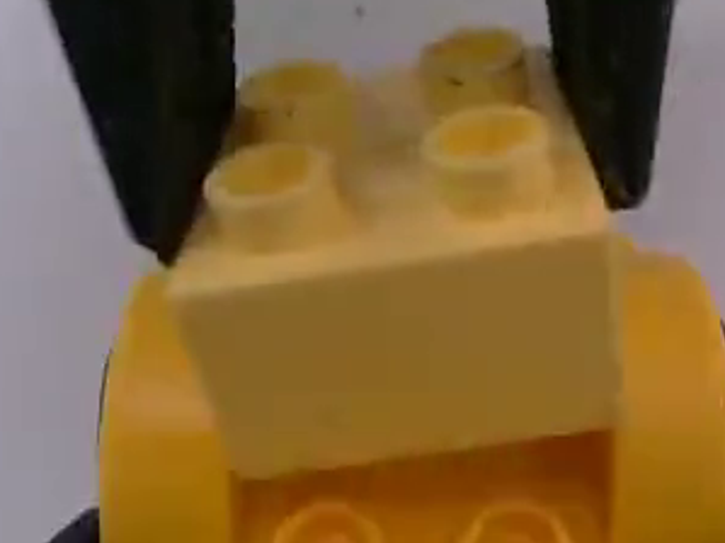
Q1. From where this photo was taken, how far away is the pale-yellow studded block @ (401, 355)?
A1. 70 millimeters

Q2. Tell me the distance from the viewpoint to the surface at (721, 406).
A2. 77 millimeters

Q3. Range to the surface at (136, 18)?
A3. 67 millimeters

